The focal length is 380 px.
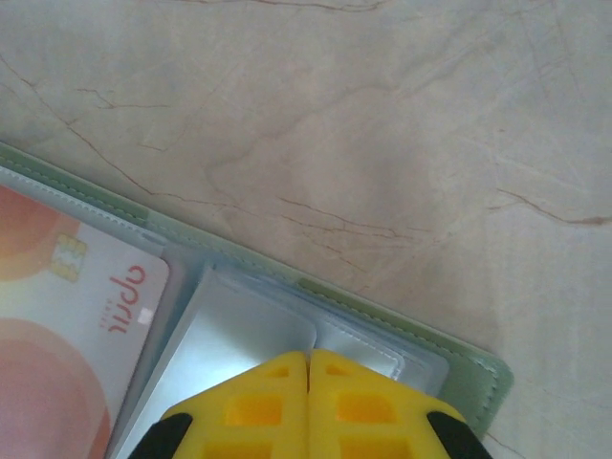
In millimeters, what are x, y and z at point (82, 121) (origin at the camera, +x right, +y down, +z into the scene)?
(-61, -30, 103)

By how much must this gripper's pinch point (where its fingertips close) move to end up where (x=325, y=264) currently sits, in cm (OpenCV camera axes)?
(0.5, -2.6, 0.6)

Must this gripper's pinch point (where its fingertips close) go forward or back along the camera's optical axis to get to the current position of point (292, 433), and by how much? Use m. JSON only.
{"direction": "back", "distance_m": 0.035}

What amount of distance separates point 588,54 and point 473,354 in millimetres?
76

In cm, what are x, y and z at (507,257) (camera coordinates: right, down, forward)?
(5.1, 0.7, 9.2)

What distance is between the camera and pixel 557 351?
9.3 centimetres

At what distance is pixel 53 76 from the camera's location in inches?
4.04

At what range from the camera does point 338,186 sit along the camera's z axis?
0.314 ft

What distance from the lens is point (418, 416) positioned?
6.1cm

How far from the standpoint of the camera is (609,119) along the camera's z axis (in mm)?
86

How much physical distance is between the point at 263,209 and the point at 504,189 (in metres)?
0.060

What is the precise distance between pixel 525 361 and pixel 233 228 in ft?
0.271

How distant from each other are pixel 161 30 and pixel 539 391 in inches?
5.31

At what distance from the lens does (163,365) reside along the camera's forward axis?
0.340ft

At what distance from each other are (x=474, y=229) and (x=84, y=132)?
4.21 inches

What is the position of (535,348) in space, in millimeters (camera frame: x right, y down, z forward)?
(59, 30, 94)

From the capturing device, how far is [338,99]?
0.306 ft

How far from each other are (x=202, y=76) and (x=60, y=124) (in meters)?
0.043

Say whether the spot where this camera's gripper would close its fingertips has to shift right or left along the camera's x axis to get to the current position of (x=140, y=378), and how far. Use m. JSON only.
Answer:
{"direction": "left", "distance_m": 0.047}

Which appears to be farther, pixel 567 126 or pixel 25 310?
pixel 25 310

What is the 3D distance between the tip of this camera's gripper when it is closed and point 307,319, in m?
0.013

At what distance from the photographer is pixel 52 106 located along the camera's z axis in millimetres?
104

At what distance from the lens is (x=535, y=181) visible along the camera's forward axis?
8.9 centimetres
